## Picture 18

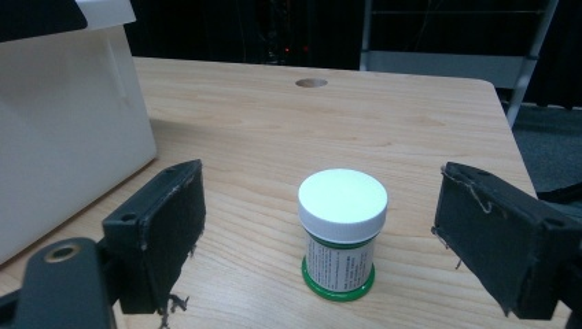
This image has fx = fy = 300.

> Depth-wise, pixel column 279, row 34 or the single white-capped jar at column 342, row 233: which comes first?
The single white-capped jar at column 342, row 233.
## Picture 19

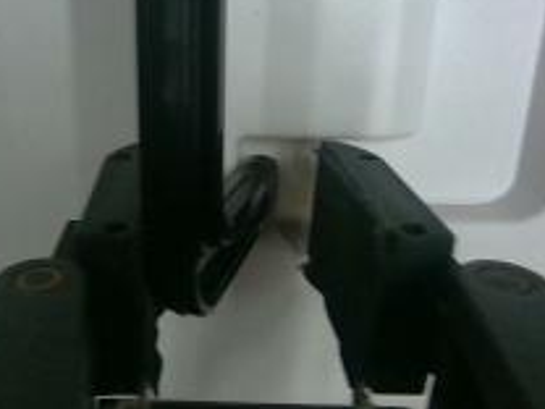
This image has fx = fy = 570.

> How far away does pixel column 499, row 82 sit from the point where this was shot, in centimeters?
14.6 centimetres.
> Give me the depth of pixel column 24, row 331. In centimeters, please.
6.2 centimetres.
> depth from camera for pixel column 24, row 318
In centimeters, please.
6.4 centimetres.
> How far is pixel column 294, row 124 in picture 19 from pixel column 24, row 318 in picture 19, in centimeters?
9.3 centimetres.
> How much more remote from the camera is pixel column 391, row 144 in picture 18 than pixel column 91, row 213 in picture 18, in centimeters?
6.8 centimetres.
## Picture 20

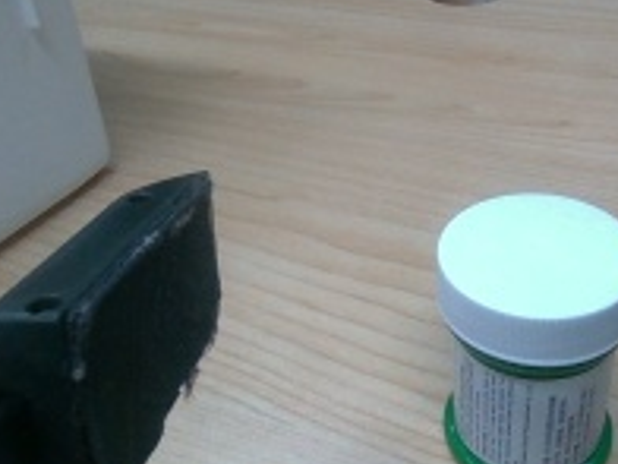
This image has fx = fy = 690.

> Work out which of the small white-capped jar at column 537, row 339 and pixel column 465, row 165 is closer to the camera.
The small white-capped jar at column 537, row 339.
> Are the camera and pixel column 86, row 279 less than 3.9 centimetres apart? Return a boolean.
False
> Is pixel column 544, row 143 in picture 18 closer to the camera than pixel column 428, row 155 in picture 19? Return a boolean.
False
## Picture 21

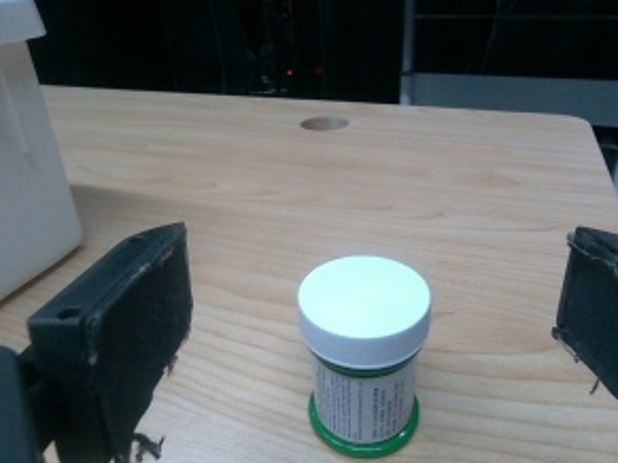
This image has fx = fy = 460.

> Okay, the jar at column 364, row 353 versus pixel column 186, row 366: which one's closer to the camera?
The jar at column 364, row 353.
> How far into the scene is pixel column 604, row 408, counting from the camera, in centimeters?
16.0 centimetres.
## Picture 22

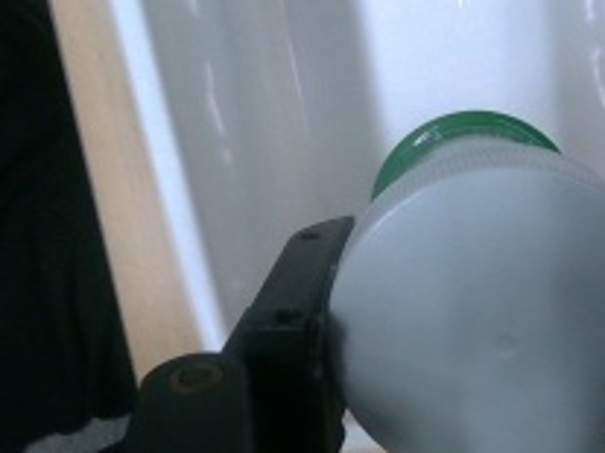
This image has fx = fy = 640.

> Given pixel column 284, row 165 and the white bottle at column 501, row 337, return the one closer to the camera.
The white bottle at column 501, row 337.
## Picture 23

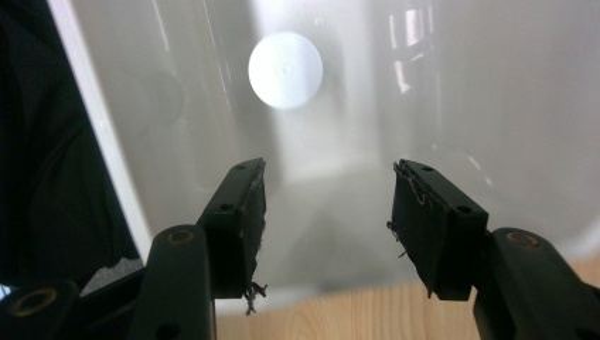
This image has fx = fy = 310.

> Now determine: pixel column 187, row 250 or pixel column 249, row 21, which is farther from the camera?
Pixel column 249, row 21.
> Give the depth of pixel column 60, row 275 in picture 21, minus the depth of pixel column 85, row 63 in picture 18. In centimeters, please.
5.9 centimetres.
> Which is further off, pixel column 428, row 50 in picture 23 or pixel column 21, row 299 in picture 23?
Pixel column 428, row 50 in picture 23.
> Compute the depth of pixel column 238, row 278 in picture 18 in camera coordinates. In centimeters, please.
16.3 centimetres.
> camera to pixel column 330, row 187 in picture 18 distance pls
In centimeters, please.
14.1 centimetres.
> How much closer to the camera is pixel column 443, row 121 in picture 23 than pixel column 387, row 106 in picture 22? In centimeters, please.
4.4 centimetres.
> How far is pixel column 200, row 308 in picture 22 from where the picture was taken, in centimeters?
30.2 centimetres.
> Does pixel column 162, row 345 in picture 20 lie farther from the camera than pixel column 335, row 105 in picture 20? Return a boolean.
False
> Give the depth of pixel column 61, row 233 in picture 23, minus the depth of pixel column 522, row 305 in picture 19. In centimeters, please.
21.0 centimetres.
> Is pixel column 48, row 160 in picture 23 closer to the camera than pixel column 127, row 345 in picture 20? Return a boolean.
False
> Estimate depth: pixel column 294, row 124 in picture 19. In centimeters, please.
14.4 centimetres.
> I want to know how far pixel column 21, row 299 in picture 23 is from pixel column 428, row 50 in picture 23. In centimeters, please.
23.8 centimetres.
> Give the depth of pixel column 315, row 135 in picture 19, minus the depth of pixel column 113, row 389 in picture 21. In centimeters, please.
7.9 centimetres.
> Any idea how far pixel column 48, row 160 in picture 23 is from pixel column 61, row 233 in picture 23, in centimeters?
6.8 centimetres.
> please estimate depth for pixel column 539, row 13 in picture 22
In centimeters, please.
25.2 centimetres.
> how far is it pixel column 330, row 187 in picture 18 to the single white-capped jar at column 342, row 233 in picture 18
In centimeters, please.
2.5 centimetres.
